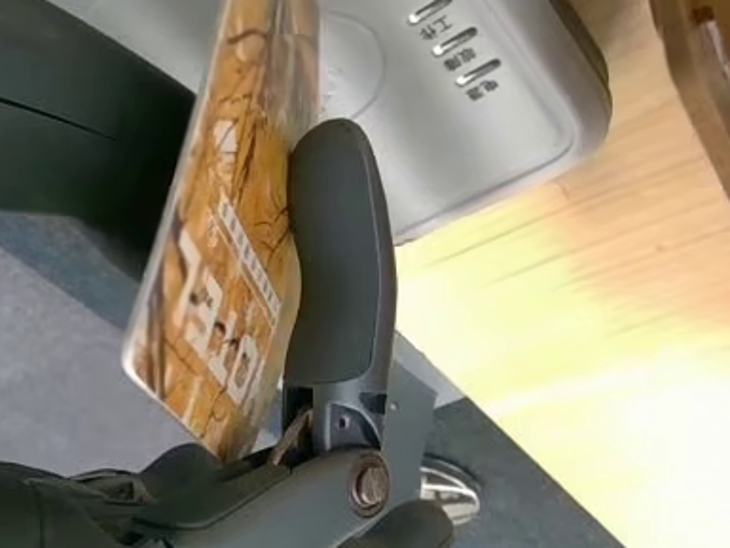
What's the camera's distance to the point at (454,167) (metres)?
The camera is 0.186 m from the point at (454,167).

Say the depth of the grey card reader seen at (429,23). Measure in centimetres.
About 16.0 cm from the camera.

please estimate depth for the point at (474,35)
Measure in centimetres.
Roughly 16.2 cm from the viewpoint.

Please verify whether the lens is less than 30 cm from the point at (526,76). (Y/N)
Y

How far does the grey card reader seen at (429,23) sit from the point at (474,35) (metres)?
Around 0.009 m, point to point.

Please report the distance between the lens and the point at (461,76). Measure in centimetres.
16.8 cm or so.

